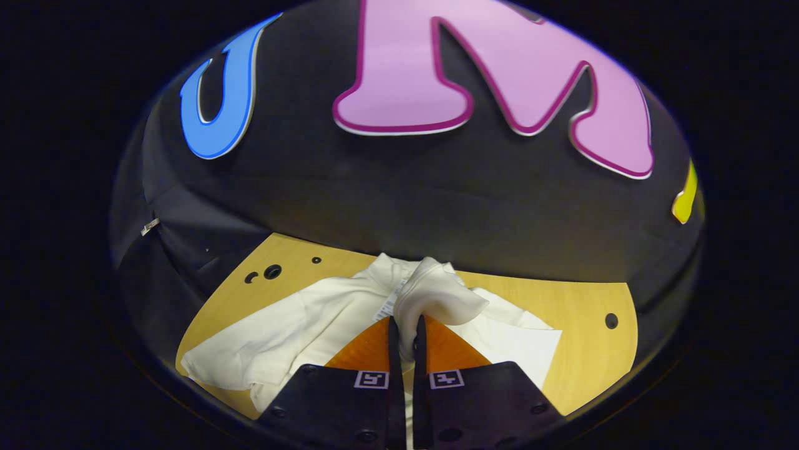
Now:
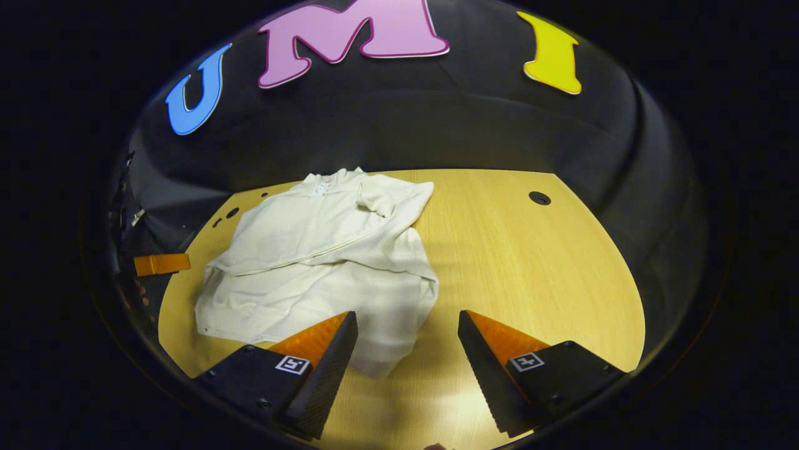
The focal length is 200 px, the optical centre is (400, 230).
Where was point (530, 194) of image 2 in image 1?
[606, 316]
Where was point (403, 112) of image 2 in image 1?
[551, 230]
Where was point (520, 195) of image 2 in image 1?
[599, 319]
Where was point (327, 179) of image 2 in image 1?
[409, 269]
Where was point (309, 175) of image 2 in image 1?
[382, 256]
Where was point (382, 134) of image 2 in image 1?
[510, 245]
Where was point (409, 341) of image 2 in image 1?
out of view
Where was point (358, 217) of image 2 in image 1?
hidden
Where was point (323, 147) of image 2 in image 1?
[421, 238]
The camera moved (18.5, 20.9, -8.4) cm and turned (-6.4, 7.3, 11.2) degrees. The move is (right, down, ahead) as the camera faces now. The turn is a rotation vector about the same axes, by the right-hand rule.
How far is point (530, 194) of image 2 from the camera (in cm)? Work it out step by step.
Same point in image 1: (606, 316)
Lens distortion: too large to triangulate
Estimated depth ≈ 40.3 cm
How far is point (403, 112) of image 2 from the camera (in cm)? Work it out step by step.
Same point in image 1: (551, 230)
Lens distortion: too large to triangulate
Estimated depth ≈ 35.1 cm
